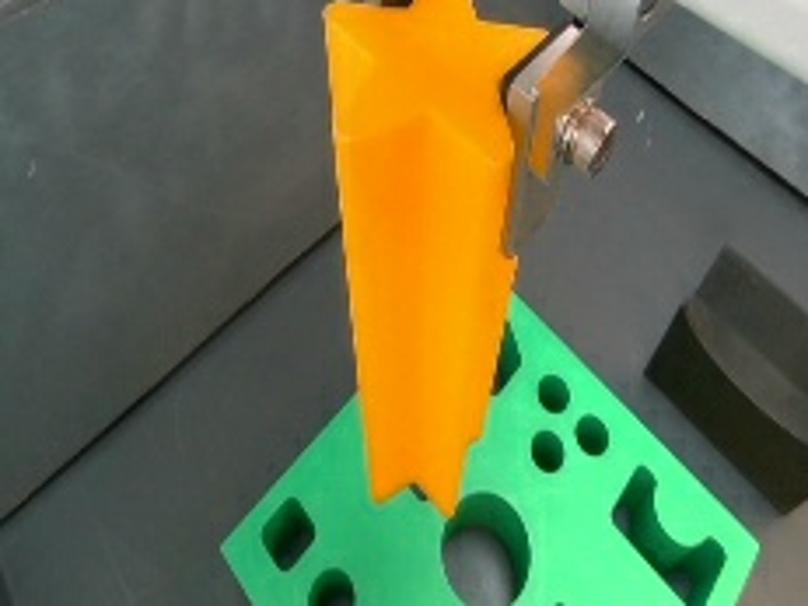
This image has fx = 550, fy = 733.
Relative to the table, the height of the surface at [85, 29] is 14.9 cm.
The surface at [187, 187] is 6.4 cm above the table.
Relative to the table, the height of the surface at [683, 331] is 5.7 cm.
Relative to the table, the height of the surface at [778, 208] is 0.0 cm.
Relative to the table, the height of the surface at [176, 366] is 0.0 cm.
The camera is 38.3 cm above the table.
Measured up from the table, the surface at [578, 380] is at 5.0 cm.
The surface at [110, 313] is 4.1 cm above the table.
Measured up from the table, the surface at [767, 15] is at 34.5 cm.
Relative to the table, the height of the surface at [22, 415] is 3.3 cm.
